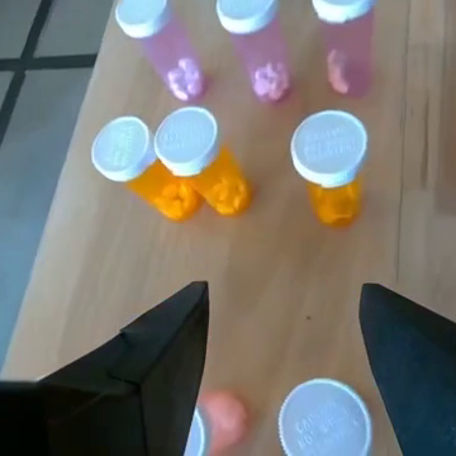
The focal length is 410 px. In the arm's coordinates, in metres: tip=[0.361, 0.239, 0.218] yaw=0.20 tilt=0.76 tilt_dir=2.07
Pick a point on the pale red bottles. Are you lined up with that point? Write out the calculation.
Pale red bottles: pixel (324, 416)
Spot straight below the gripper: (326, 336)
Gap right in the image: about 0.004 m
Gap up in the image: about -0.028 m
Image right, in the arm's axes = (cos(yaw), sin(yaw)) = (cos(0.20), sin(0.20)) = (0.980, 0.199)
Image up, in the arm's axes = (-sin(yaw), cos(yaw)) = (-0.199, 0.980)
Move = gap right * image right + gap up * image up = 0.004 * (0.980, 0.199) + (-0.028) * (-0.199, 0.980) = (0.009, -0.027) m
Goal = tip + move = (0.361, 0.239) + (0.009, -0.027) = (0.370, 0.212) m
Length of the move = sqrt(0.009^2 + (-0.027)^2) = 0.028 m
Lined up (within 0.02 m)? 0.028 >= 0.02, so no
